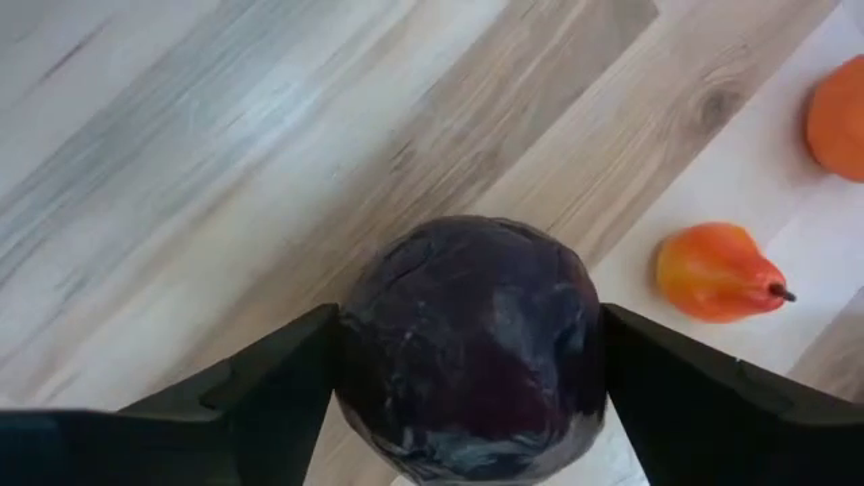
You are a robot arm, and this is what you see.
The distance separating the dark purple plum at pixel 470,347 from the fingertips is 0.025 m.
